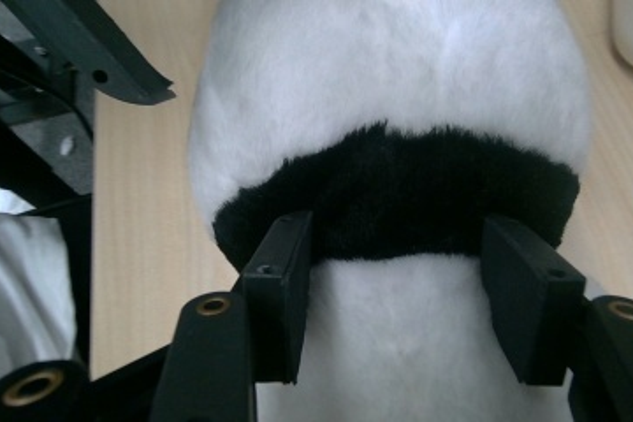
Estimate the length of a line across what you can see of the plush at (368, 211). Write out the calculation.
Actual size ≈ 10.3 cm
Opposite edges: (201, 211), (570, 211)
Size in pixels = 570 - 201 = 369 px
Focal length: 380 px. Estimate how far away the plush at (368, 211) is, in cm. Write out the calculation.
Depth = focal length × actual size / size in pixels = 380 × 10.3 / 369 = 10.6 cm
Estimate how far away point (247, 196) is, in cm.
11.3
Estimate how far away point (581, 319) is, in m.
0.070
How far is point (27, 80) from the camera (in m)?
1.065
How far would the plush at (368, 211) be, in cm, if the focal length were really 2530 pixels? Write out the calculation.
Depth = focal length × actual size / size in pixels = 2530 × 10.3 / 369 = 70.6 cm
